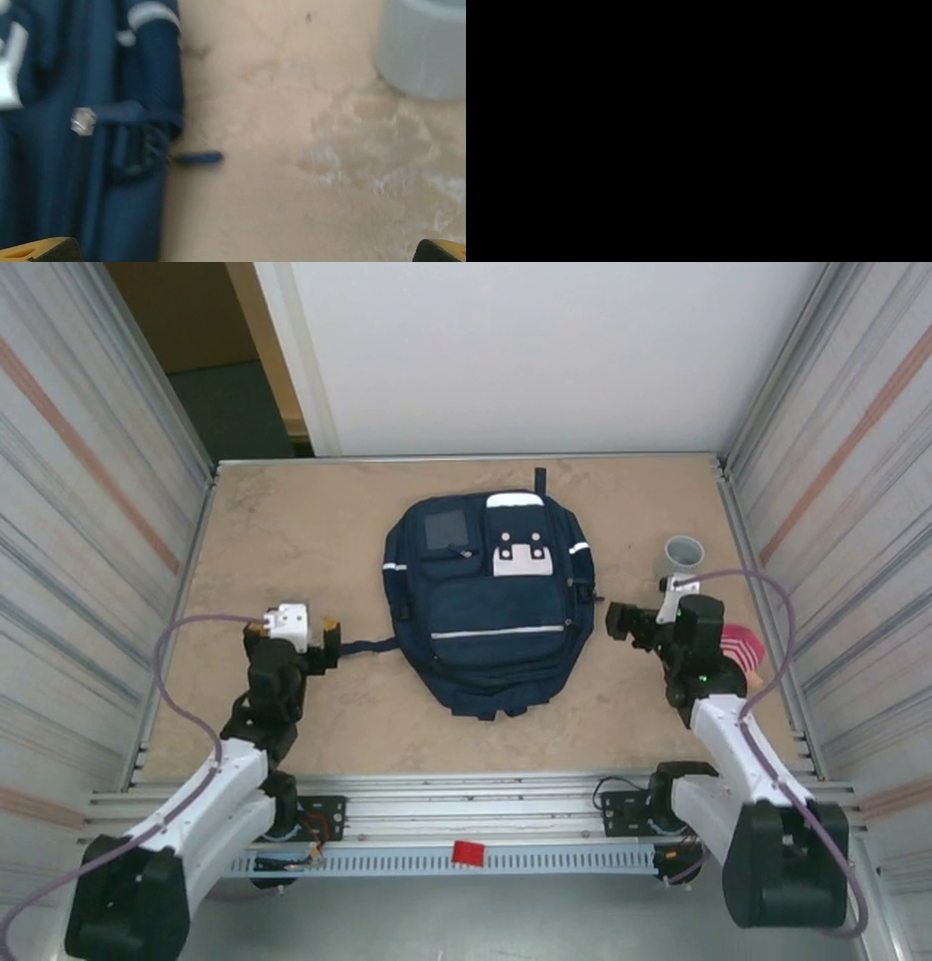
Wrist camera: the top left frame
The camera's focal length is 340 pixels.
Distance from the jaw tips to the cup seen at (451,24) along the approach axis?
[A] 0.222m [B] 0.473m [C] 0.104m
C
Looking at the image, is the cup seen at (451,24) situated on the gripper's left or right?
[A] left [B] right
B
